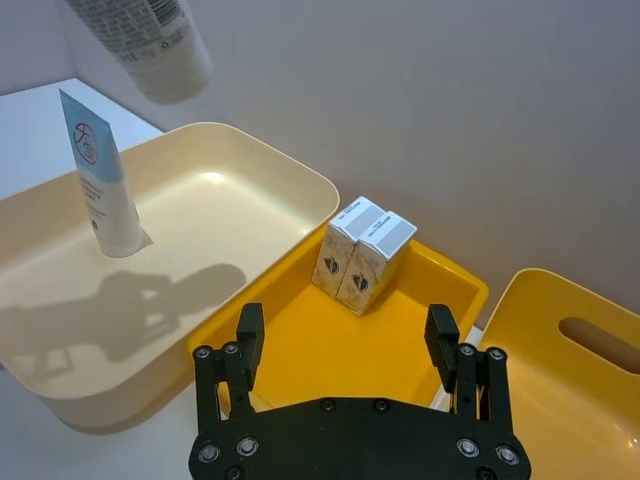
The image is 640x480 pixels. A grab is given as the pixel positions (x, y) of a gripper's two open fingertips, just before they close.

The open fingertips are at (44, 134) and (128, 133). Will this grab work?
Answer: Yes

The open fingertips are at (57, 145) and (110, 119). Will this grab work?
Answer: Yes

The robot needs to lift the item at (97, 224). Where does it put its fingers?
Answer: [[52, 128], [130, 151]]

